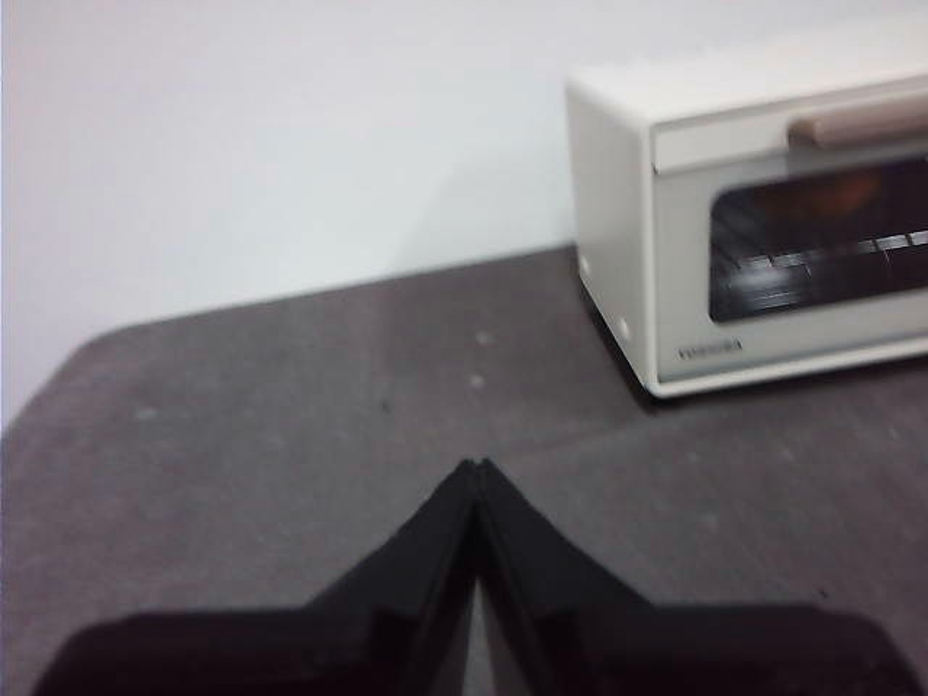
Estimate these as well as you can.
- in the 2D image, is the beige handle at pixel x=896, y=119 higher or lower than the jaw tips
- Higher.
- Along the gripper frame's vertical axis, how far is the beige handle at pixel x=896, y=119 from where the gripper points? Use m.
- 0.063 m up.
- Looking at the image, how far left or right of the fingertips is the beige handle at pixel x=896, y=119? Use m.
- 0.217 m to the right.
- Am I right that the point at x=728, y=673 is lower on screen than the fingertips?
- Yes.
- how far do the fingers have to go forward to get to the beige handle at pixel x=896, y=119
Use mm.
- Approximately 257 mm.
